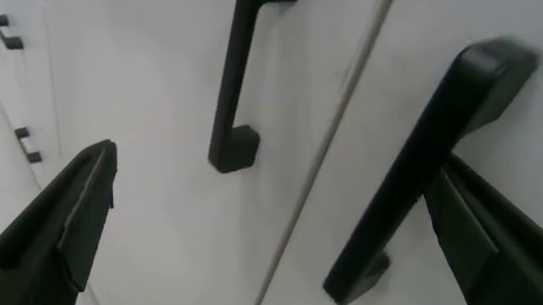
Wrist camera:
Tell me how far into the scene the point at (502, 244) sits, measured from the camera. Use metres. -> About 0.087 m from the camera.
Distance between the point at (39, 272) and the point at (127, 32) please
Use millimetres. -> Roughly 220 mm.
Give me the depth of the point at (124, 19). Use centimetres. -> Depth: 25.8 cm.
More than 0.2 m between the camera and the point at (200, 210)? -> yep
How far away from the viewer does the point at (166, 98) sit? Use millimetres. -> 245 mm from the camera.
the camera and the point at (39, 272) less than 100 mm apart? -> yep
